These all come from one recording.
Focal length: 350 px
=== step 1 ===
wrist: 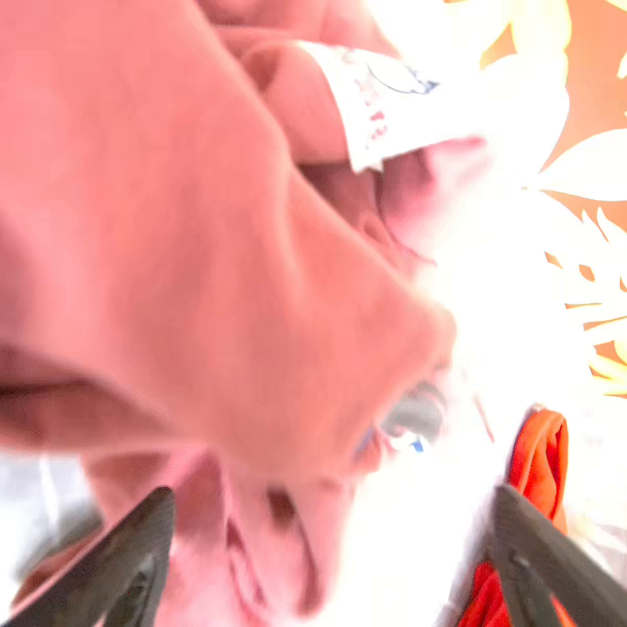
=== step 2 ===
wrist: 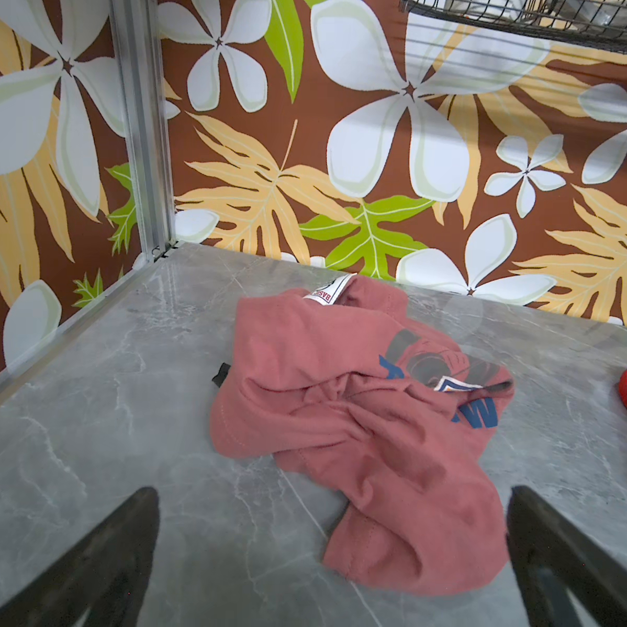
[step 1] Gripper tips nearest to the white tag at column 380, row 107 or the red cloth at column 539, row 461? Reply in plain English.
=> From the fingertips, the nearer of the white tag at column 380, row 107 and the red cloth at column 539, row 461 is the white tag.
